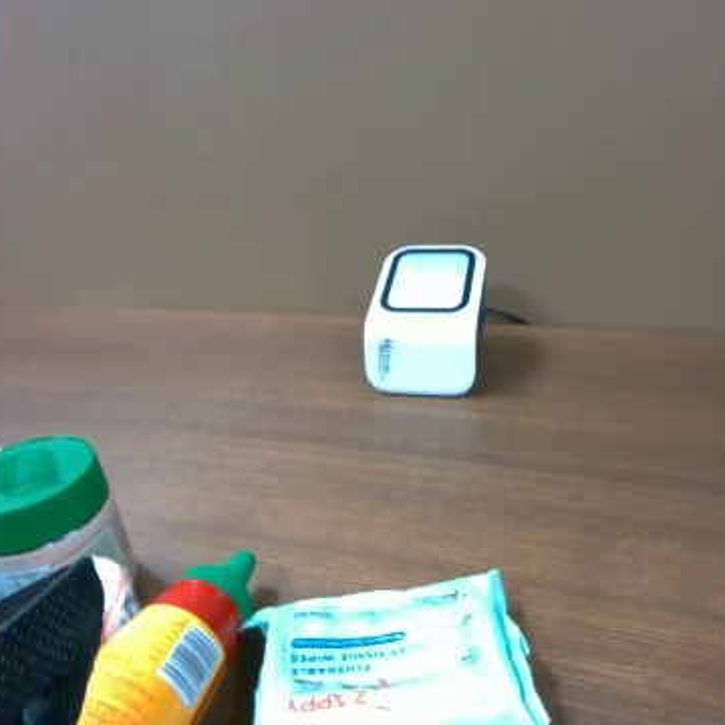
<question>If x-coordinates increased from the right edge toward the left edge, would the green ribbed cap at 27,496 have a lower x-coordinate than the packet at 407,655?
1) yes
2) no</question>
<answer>2)</answer>
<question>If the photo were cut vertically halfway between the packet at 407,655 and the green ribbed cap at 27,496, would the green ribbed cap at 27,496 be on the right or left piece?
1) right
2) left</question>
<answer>2)</answer>
